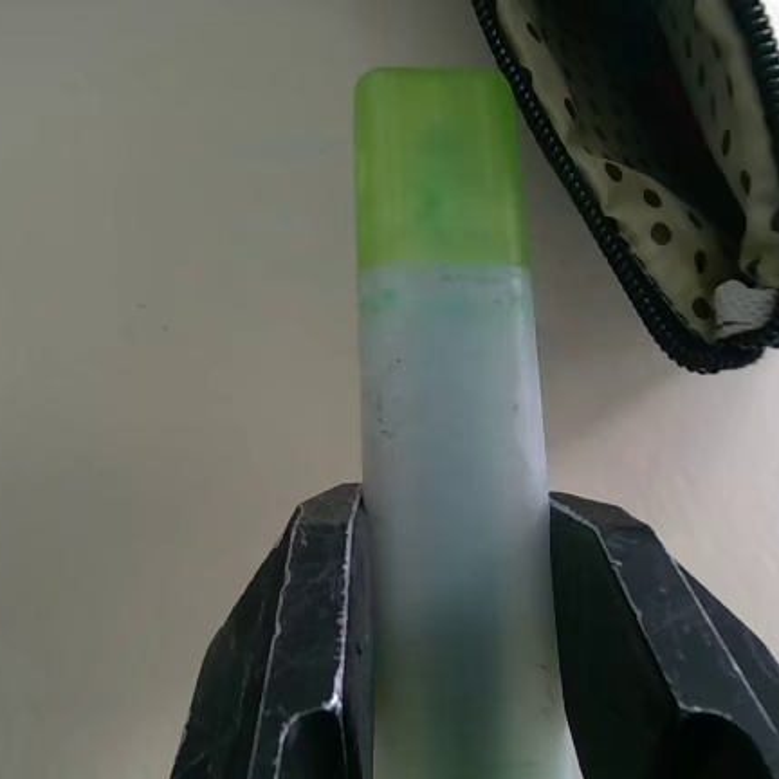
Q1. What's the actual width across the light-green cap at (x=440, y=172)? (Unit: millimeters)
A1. 22

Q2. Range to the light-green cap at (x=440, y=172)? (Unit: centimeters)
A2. 9.4

